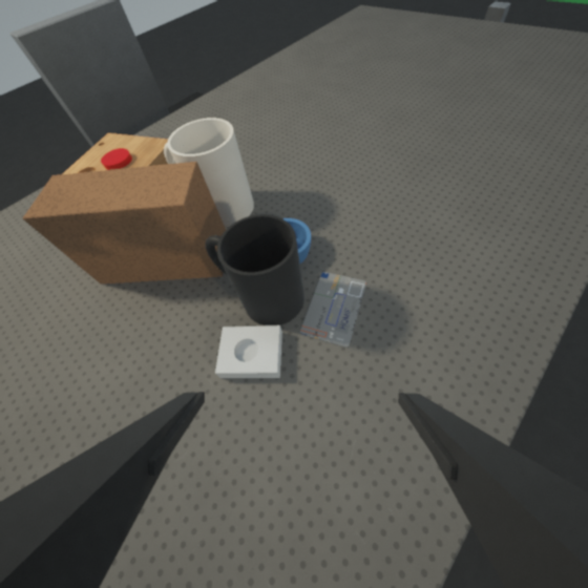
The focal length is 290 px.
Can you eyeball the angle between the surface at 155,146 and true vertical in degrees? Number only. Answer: 90
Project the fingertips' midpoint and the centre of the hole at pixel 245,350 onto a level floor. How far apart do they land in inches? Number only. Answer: 4
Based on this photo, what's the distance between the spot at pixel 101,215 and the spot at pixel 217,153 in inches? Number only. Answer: 5
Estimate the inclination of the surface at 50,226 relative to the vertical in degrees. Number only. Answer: 0
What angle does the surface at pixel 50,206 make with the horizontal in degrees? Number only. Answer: 0
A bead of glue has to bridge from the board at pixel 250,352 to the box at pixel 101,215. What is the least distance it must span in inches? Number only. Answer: 3
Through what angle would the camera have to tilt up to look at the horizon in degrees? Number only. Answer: 57
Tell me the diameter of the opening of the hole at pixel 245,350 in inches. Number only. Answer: 1
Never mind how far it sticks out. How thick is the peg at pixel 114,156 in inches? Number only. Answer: 2
